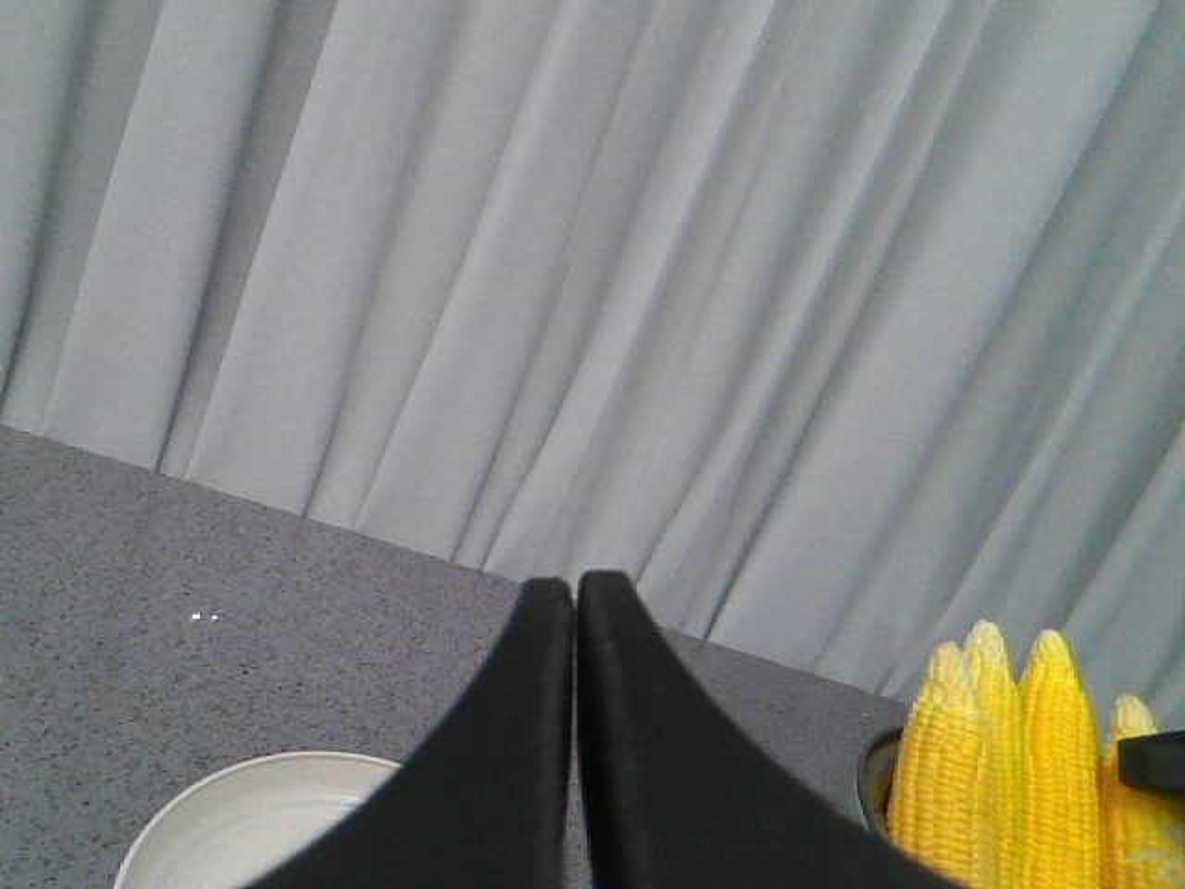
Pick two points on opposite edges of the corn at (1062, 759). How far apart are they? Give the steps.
Real size ≈ 3.6 cm
Edges: (1026, 759), (1095, 759)
Apparent size = 1095 - 1026 = 69 px
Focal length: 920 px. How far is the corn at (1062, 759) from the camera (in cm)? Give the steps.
Distance = focal length × real size / apparent size = 920 × 3.6 / 69 = 48.0 cm
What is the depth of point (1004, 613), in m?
0.88
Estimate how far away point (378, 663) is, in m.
0.61
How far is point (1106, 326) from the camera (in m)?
0.77
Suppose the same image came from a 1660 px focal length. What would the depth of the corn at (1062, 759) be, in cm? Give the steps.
Distance = focal length × real size / apparent size = 1660 × 3.6 / 69 = 86.6 cm
